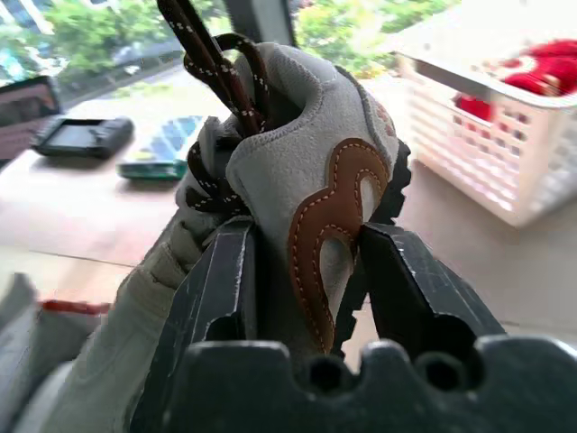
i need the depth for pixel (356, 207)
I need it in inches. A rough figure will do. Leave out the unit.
4
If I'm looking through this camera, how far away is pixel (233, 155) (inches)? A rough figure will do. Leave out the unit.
4
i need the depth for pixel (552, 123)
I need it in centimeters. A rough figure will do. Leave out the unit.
21
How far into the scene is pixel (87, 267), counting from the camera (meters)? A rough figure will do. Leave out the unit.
0.40
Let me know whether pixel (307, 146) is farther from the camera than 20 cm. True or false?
false
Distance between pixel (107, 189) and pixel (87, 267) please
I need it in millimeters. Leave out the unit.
145
